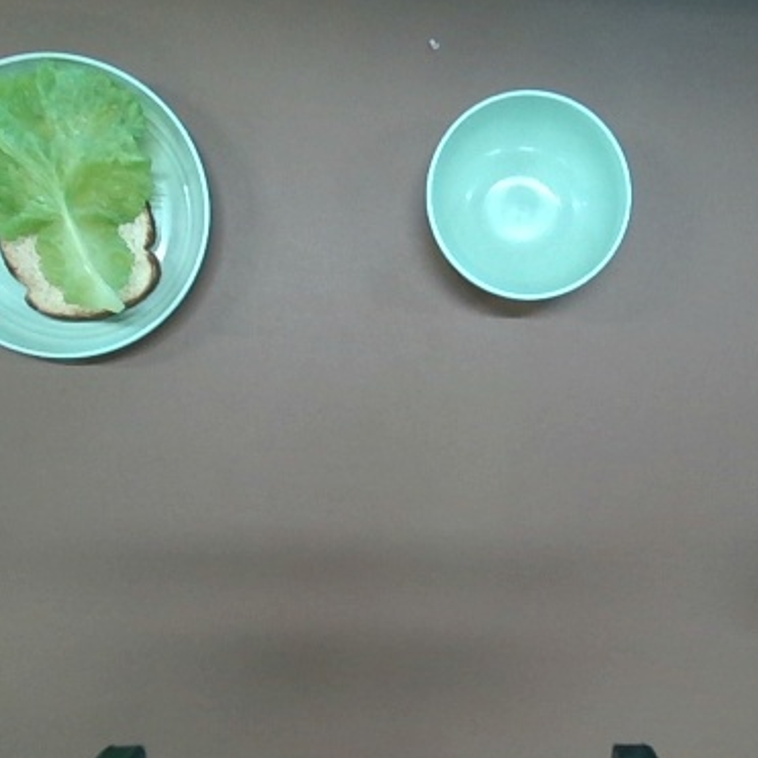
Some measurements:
1. Does the green bowl at (x=528, y=184) stretch wider than 0.06 m?
(a) Yes
(b) No
a
2. what depth is the green bowl at (x=528, y=184) at
(a) 0.27 m
(b) 0.55 m
b
